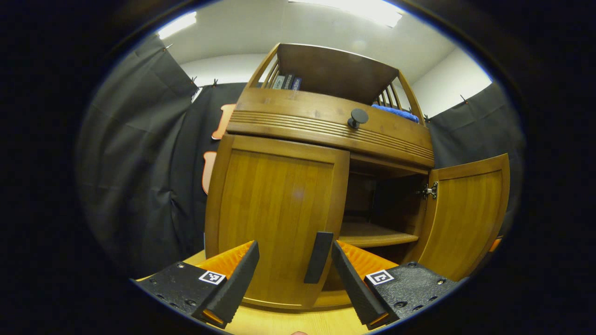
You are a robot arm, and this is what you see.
Input: From this vantage point, how far off is pixel <365, 131>, in metres? A rough figure will do.
Output: 0.30
Input: Distance of the shoe cabinet at <326, 125> relative to pixel <333, 168>, in metres? A rough figure will do.
Output: 0.10
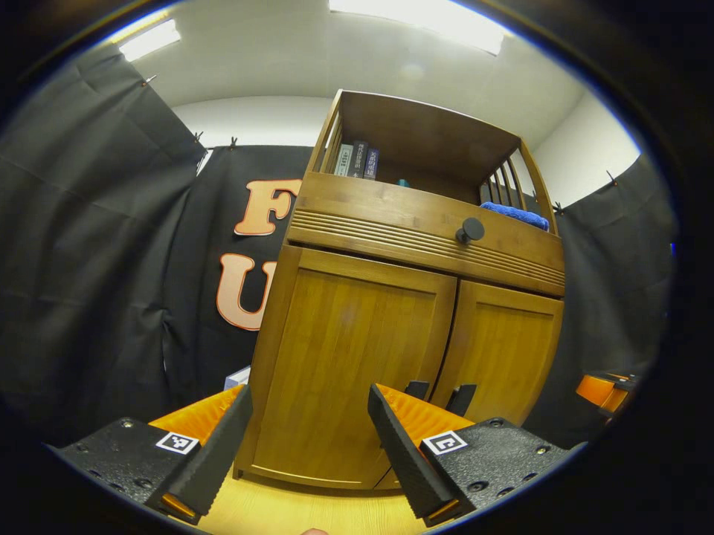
Input: From this vantage point, how far off is pixel <352, 157>, in metres? A rough figure will do.
Output: 0.61
Input: Distance of pixel <172, 160> relative to pixel <352, 157>, in metres? A rough figure will do.
Output: 0.77
